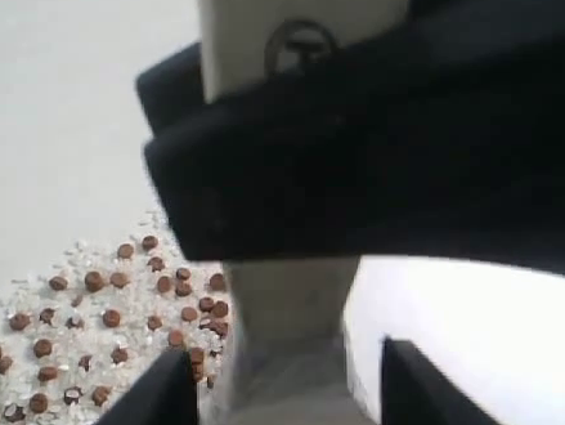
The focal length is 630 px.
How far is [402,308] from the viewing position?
0.336 meters

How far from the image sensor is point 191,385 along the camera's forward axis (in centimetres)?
10.8

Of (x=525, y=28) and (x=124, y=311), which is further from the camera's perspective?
(x=124, y=311)

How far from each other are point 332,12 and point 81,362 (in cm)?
23.9

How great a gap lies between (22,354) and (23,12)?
0.848 ft

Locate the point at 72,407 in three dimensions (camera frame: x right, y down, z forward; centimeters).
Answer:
(-8.6, 8.0, 26.2)

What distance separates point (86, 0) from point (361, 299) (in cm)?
29.2

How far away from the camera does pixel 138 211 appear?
339 mm

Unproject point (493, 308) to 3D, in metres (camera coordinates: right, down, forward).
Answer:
(0.116, 0.053, 0.349)

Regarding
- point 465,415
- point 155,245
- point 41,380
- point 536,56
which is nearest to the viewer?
point 536,56

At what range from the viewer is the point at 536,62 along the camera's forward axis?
6.3cm

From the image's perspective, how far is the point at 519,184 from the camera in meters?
0.071

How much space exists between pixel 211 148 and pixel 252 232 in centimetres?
1.2

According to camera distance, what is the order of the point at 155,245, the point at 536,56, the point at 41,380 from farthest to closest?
the point at 155,245, the point at 41,380, the point at 536,56

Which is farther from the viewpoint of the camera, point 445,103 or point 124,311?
point 124,311

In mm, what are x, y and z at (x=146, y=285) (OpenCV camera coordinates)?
(-66, 35, 308)

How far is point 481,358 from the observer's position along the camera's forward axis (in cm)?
32.6

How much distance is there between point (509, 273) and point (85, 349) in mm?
237

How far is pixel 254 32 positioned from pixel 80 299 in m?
0.246

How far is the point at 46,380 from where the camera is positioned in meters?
0.267

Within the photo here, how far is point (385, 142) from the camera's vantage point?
0.232 ft

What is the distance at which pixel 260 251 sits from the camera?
82mm

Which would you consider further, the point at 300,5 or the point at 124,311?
the point at 124,311
